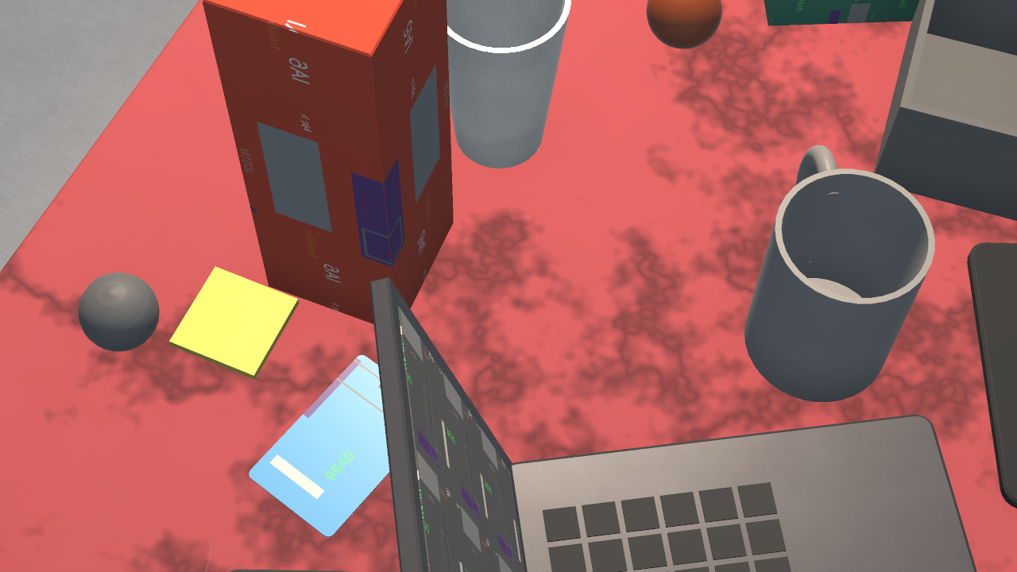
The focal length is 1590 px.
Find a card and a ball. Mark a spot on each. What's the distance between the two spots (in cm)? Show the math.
Card: pixel (330, 451), depth: about 78.5 cm
Ball: pixel (118, 311), depth: about 78.2 cm
Offset in the image plane: about 12.5 cm
Depth offset = 78.5 - 78.2 = 0.3 cm
Distance = sqrt(offset in the image plane^2 + depth offset^2) = sqrt(12.5^2 + 0.3^2) = 12.5 cm
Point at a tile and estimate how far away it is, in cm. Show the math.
Location: (234, 322)
Edge pixels: (192, 305), (277, 339)
Apparent size = sqrt((277 - 192)^2 + (339 - 305)^2) = 92 px
Actual size: about 4.9 cm
Depth = focal length * actual size / apparent size = 1590 * 4.9 / 92 = 84.7 cm
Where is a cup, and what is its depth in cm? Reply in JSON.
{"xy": [502, 78], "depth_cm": 79.0}
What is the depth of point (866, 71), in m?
0.910
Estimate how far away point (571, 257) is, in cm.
84.5
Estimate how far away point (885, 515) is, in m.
0.760
